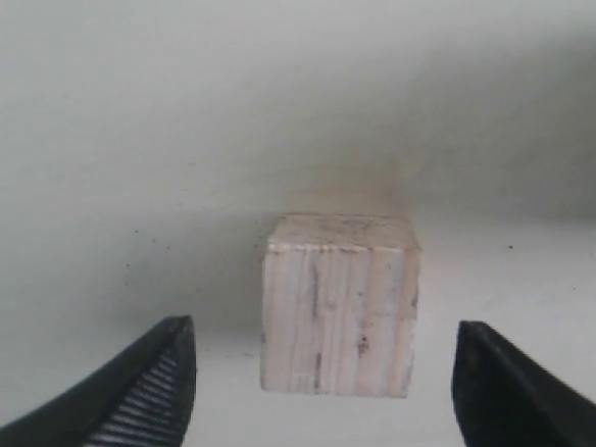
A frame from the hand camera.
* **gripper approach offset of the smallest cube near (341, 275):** 3.8 cm
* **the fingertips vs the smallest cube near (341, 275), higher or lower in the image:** lower
